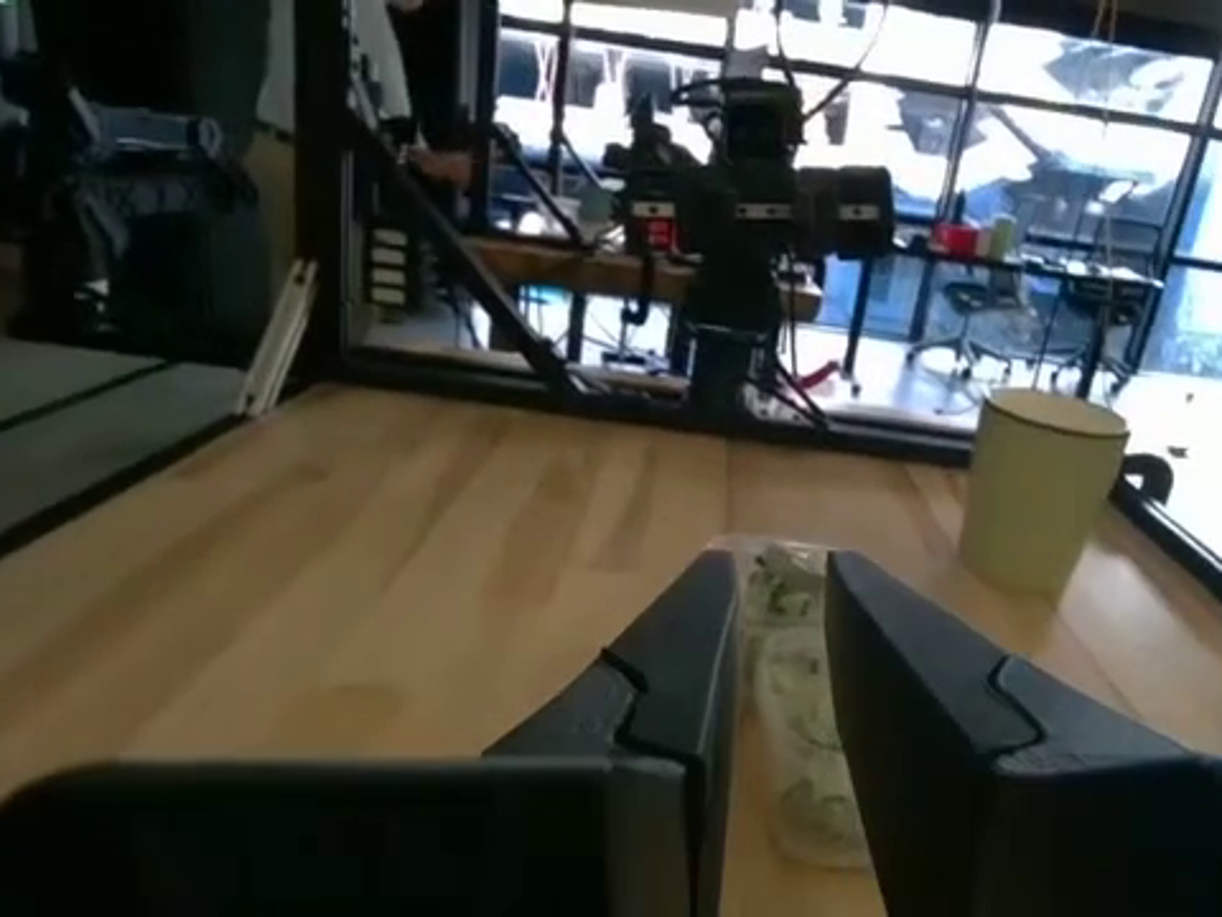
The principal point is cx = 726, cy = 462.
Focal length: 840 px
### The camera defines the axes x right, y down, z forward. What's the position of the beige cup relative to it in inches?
(8.0, 0.8, 20.5)

